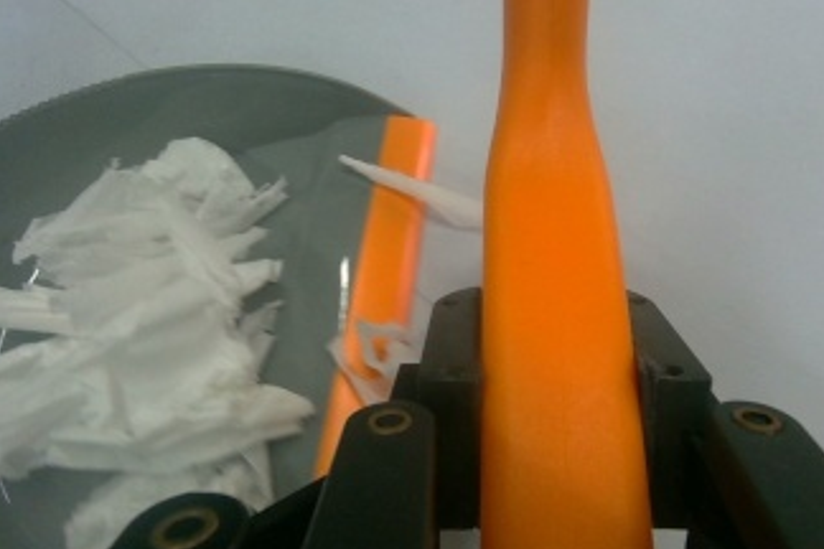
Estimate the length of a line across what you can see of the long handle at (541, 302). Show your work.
Real span ≈ 2.2 cm
Opposite edges: (484, 302), (624, 302)
Span in pixels = 624 − 484 = 140 px
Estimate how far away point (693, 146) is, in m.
0.183
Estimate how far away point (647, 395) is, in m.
0.078
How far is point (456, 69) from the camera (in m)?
0.212
